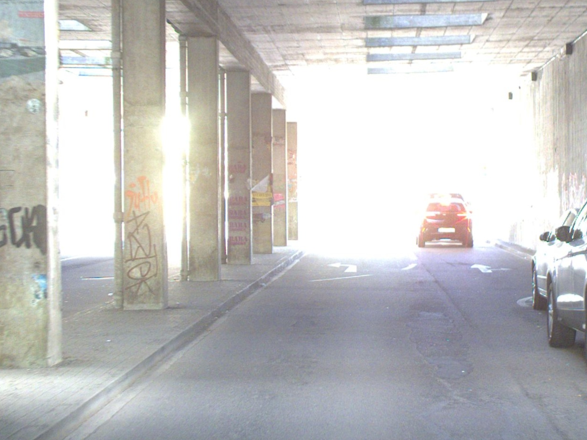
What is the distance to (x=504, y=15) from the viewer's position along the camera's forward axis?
3050 cm

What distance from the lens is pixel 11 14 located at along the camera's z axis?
522 inches

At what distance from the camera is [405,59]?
39881mm

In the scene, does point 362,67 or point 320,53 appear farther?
point 362,67

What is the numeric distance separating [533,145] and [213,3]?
90.6ft

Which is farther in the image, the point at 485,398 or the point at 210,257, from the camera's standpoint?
the point at 210,257

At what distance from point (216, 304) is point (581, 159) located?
17978 millimetres

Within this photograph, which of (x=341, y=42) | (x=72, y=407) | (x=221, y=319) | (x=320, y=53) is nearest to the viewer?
(x=72, y=407)

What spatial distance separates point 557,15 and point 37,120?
62.0 feet

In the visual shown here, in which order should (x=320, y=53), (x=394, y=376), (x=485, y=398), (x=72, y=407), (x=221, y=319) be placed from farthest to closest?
(x=320, y=53) > (x=221, y=319) > (x=394, y=376) > (x=485, y=398) > (x=72, y=407)

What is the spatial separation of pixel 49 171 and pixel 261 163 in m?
21.3

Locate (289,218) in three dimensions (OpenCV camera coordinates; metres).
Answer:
(-0.11, -0.05, 48.68)

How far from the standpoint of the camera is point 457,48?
36.2 meters

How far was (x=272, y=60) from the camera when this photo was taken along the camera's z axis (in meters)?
36.2

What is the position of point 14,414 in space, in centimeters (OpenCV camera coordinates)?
(-182, 126, 1068)

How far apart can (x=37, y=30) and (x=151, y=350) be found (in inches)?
131

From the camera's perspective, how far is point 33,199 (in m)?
13.3

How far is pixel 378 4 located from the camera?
28.3 metres

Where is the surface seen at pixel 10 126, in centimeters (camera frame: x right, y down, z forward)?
(-229, -75, 1327)

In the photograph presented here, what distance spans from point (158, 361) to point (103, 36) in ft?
66.8

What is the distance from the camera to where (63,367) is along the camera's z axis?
13.3 meters

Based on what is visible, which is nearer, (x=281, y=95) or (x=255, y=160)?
(x=255, y=160)

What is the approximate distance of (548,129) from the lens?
46.0m
